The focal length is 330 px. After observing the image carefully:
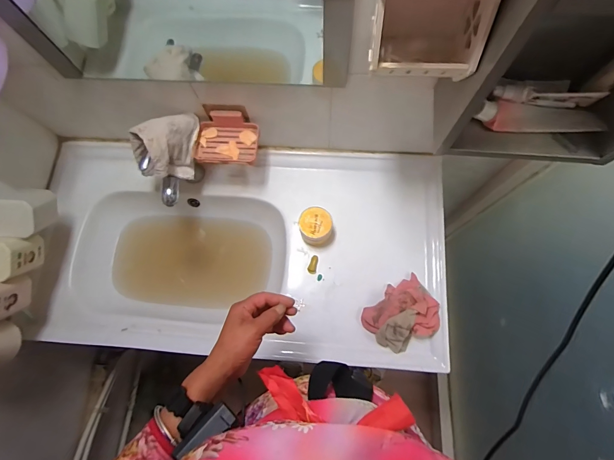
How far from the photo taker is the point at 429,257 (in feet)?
2.27

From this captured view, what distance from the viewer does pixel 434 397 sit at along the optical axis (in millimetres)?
1191

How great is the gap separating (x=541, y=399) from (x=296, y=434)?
2.230ft

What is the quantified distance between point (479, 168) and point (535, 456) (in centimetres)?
63.0

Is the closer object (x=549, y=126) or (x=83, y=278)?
(x=549, y=126)

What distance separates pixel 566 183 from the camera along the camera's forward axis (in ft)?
2.20

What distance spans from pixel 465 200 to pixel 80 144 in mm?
1002

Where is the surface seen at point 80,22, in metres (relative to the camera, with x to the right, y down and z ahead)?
(-0.484, -0.445, 0.705)

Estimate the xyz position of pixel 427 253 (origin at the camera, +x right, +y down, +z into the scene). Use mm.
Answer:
(254, 49, 694)

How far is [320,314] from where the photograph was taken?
0.68m

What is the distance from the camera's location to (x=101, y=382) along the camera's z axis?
90.5 centimetres

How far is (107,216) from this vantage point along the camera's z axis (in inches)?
30.52

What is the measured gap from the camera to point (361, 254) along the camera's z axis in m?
0.71

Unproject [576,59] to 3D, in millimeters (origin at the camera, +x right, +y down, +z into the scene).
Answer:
(395, -250, 483)

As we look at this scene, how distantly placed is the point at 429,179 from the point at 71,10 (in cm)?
83.0

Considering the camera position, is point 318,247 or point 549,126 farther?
point 318,247

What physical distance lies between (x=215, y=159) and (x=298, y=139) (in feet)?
0.62

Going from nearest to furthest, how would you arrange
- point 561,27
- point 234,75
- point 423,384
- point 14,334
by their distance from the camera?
point 561,27 < point 14,334 < point 234,75 < point 423,384

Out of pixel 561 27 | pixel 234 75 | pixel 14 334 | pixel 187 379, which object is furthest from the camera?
pixel 234 75

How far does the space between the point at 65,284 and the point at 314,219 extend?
0.55 metres

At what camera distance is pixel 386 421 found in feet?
1.13

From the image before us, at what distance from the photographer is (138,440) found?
0.35 m

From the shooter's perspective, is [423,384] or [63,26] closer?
[63,26]
